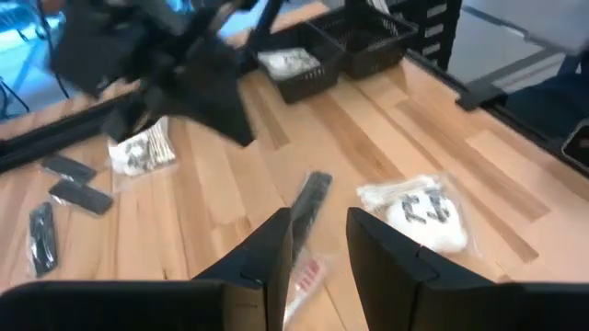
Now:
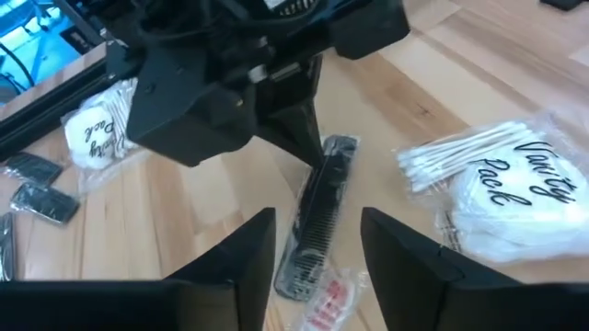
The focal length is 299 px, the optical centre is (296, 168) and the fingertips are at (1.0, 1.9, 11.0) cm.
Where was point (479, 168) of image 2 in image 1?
[403, 201]
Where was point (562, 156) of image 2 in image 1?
[448, 199]
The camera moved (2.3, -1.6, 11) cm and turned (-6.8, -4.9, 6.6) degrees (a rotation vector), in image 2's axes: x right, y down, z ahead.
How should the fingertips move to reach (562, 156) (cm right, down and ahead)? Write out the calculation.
Same point in image 1: (448, 199)
Lens distortion: small
Without the rotation = (448, 199) rotated by (6.8, 4.9, -6.6) degrees = (482, 144)
Shift in x = 482 - 562 = -80 px
Pixels from centre = 482 - 296 = 186 px
Depth = (focal length * move right - pixels from centre * move ahead) / shift = (299 * 2.3 - 186 * 11) / (-80) = (687.7 - 2046) / (-80) = -1358.3 / (-80) = 17.0 cm
Right of the camera: about 15.4 cm
Down from the camera: about -0.7 cm
From the fingertips = (right, down, depth) - fingertips = (15.4, -0.7, 17.0) - (1.0, 1.9, 11.0) = (14.4, -2.6, 6.0) cm
Between the fingers? no
